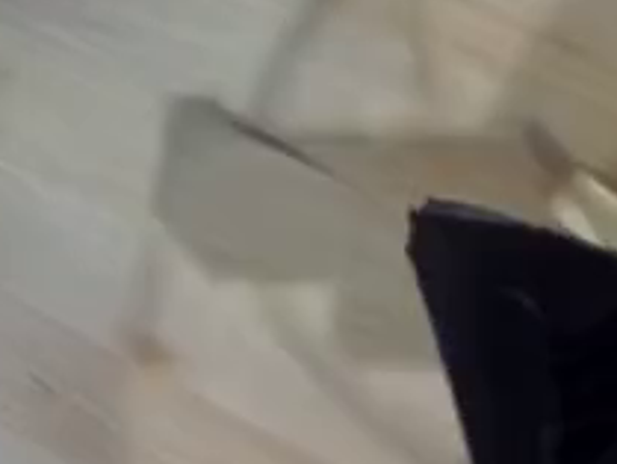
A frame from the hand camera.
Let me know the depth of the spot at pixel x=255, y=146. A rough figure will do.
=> Approximately 0.35 m.
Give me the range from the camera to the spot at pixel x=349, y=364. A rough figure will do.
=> Its depth is about 0.36 m.
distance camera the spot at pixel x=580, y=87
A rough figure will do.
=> Roughly 0.34 m.
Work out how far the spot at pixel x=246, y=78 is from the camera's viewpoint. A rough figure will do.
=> Roughly 0.35 m.
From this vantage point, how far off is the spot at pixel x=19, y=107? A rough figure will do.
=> 0.36 m.
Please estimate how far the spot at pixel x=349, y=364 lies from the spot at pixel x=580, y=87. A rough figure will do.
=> approx 0.11 m
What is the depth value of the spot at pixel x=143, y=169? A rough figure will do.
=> I'd say 0.36 m.
